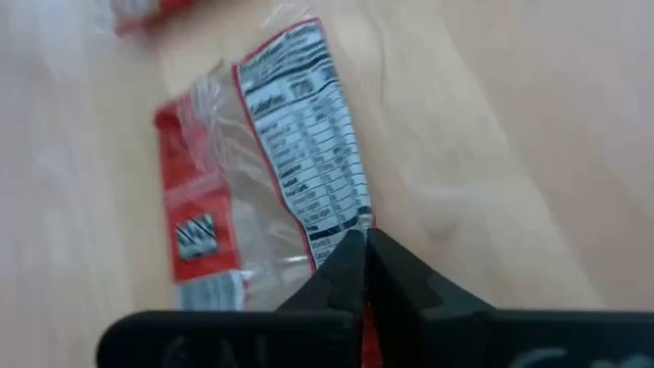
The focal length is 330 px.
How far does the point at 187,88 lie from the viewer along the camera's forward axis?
0.173 metres

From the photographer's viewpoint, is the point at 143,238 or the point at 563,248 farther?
the point at 143,238

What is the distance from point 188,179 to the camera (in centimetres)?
15.1

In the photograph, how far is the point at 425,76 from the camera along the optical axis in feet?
0.481

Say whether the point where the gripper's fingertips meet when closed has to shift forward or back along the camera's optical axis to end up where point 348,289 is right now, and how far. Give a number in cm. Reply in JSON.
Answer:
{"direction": "back", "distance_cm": 4.4}

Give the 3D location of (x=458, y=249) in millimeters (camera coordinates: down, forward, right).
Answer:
(25, 130, 51)

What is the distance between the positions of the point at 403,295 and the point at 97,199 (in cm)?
17.4

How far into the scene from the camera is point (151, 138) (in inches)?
6.76

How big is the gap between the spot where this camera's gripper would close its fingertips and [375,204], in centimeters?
3.4

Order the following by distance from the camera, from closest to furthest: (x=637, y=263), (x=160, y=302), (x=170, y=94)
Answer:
1. (x=637, y=263)
2. (x=160, y=302)
3. (x=170, y=94)

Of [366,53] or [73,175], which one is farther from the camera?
[73,175]

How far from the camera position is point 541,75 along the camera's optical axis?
136 mm

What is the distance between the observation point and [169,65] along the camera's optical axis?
0.179m

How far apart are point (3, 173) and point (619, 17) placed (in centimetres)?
31.8

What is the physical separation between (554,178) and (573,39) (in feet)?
0.198

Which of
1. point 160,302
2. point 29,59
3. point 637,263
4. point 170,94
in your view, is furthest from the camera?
point 29,59

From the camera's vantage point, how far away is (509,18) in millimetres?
143

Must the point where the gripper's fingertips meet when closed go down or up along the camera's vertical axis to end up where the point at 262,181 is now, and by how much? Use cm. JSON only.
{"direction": "up", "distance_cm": 2.1}

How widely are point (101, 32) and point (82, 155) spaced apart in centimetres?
7.7

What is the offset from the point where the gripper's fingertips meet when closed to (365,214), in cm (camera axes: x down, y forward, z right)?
(-0.9, 0.9, 0.2)

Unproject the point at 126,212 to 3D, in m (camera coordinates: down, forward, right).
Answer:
(0.013, 0.166, -0.103)

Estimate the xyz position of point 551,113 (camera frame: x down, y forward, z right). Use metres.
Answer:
(-0.029, 0.132, 0.090)

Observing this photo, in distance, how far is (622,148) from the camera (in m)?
0.124

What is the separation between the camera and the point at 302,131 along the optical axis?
5.11 inches

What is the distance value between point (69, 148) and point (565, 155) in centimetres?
24.3

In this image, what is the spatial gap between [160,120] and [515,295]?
176 mm

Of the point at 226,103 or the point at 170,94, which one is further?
the point at 170,94
